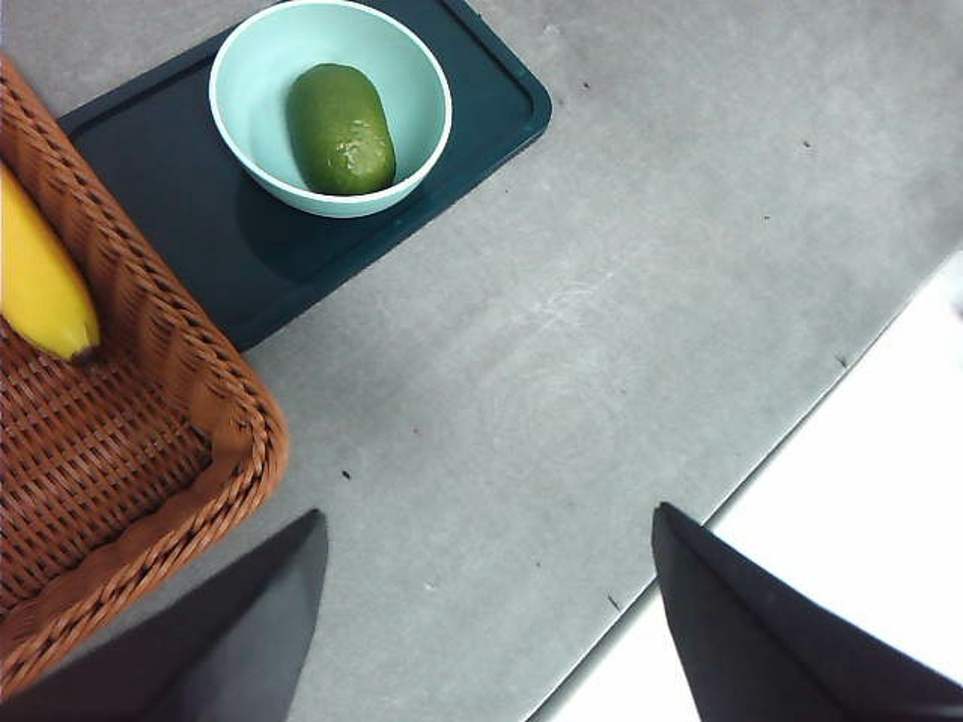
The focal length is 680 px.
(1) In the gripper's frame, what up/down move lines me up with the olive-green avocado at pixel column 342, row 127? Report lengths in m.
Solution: up by 0.061 metres
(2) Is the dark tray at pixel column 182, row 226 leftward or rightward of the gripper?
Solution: left
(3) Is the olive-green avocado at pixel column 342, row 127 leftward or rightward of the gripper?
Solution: left
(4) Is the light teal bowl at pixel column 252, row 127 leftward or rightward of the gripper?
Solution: left
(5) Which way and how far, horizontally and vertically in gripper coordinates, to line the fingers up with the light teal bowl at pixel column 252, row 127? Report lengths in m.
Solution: left by 0.133 metres and up by 0.060 metres
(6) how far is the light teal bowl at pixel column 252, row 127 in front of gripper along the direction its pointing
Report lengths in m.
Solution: 0.292 metres
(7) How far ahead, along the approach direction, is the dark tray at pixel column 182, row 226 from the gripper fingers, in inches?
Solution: 10.8 inches
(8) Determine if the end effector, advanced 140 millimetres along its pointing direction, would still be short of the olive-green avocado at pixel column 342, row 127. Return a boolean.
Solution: true
